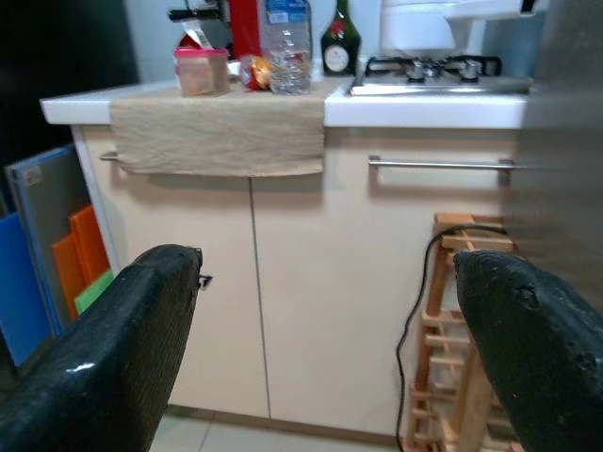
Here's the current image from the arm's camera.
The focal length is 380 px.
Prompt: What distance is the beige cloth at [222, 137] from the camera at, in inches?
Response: 21.9 inches

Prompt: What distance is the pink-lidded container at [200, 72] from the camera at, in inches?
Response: 22.4 inches

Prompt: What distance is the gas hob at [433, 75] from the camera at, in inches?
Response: 23.2 inches

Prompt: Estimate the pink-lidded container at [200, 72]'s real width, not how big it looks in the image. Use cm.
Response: 7.6 centimeters

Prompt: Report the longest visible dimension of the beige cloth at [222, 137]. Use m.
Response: 0.330 meters

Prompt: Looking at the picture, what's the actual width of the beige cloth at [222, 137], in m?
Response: 0.114 meters

